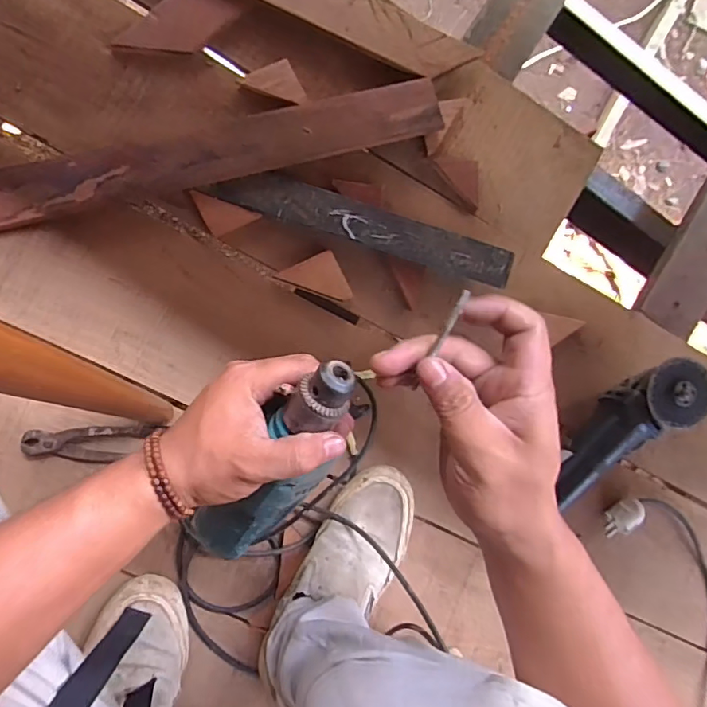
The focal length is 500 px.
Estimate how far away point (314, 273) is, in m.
0.613
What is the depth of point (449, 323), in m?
0.265
